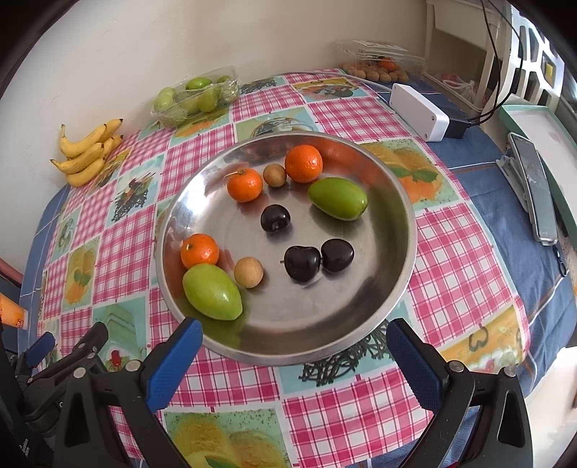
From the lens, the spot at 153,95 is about 348 mm away.
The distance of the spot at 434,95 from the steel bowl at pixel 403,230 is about 412 mm.
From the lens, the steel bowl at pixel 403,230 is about 162 mm away.
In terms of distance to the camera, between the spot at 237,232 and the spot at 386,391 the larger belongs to the spot at 237,232.
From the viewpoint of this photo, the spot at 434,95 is 309 mm away.
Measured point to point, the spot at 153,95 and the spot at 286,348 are 587 mm apart.
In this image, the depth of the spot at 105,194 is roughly 298 mm.
